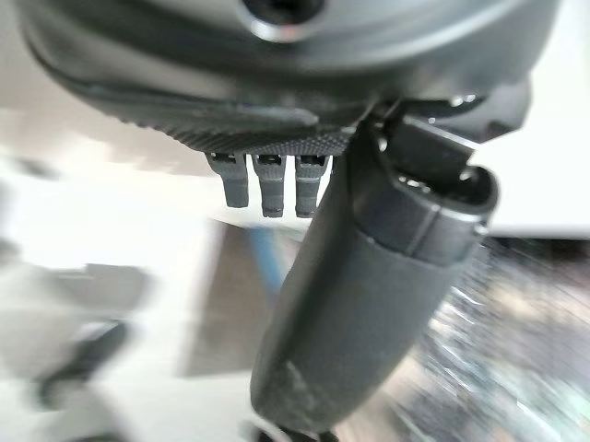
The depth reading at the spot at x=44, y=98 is 173 mm.
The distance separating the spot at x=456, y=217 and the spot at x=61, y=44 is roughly 77 mm.
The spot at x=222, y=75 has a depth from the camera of 49 mm.
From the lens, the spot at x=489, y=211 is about 61 mm away.
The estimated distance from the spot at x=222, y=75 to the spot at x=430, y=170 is 46 mm.
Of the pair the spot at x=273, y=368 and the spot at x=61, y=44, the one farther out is the spot at x=273, y=368.
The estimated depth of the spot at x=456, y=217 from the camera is 58 mm.
